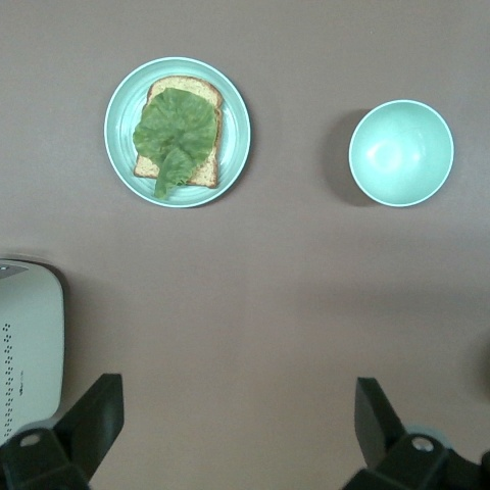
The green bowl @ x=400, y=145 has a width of 13.2cm.
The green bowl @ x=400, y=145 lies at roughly 54.8cm from the camera.
